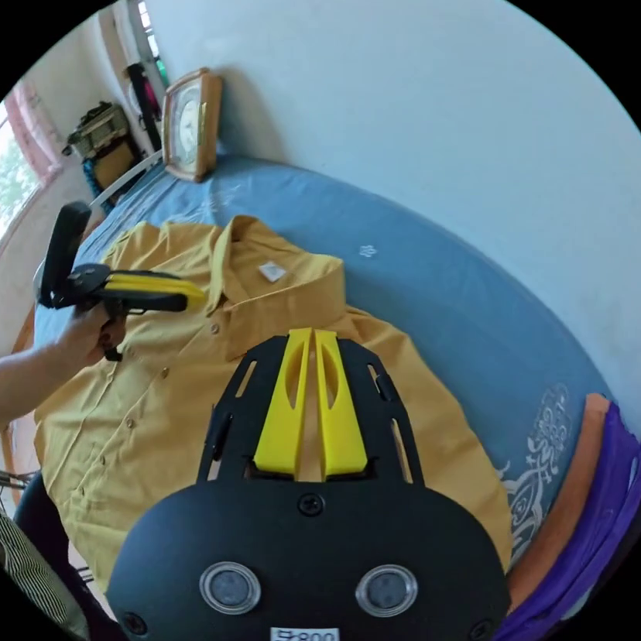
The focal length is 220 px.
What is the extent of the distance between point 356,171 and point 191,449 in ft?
1.94

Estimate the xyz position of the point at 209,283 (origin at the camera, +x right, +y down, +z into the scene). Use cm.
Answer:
(-18.8, -6.5, 34.1)

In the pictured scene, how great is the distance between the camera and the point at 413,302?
0.29 m

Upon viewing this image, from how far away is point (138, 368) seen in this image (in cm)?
28.6

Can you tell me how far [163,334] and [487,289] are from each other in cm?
54.2

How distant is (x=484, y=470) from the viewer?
0.18m

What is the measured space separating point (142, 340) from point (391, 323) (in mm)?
414

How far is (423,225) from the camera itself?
0.36 metres

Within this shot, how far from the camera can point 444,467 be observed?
0.624 feet

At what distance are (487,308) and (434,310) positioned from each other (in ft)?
0.32

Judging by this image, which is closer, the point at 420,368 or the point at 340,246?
the point at 420,368

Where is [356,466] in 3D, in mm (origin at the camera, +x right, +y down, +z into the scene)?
(11, 43, 56)

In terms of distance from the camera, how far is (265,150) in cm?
52.8

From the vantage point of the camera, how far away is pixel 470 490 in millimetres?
172

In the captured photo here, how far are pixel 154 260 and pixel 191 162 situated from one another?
0.46 m

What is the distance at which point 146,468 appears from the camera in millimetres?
209

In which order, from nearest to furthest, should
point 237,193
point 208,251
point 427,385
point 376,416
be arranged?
point 376,416, point 427,385, point 208,251, point 237,193

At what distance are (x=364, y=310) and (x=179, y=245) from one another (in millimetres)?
400

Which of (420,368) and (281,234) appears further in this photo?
(281,234)

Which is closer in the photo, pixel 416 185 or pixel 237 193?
pixel 416 185

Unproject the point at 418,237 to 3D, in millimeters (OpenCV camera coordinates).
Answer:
(172, -148, 351)

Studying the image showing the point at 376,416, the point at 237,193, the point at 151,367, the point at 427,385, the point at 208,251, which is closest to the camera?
the point at 376,416

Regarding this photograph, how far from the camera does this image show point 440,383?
0.22 meters
